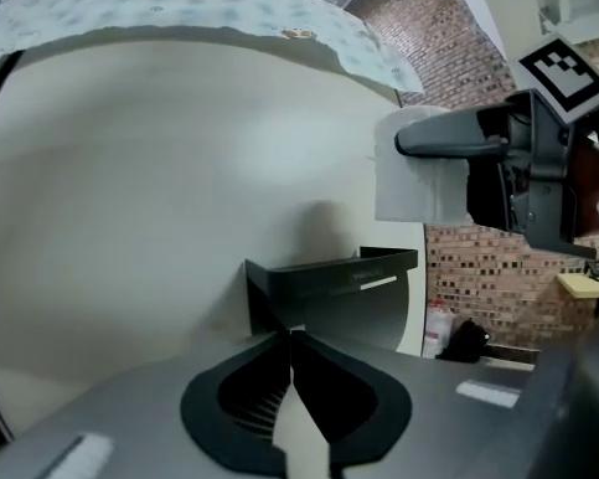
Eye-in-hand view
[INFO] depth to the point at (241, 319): 21.0 cm.
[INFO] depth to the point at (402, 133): 13.1 cm.
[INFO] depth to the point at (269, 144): 23.8 cm.
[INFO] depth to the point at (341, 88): 31.6 cm.
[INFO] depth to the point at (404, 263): 17.9 cm.
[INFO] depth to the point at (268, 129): 23.9 cm.
